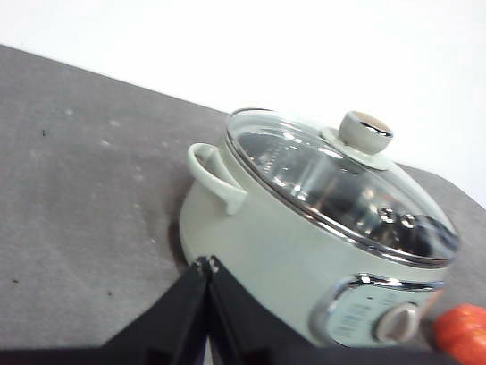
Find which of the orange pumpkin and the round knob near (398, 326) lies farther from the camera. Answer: the orange pumpkin
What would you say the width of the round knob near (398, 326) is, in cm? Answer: 3.3 centimeters
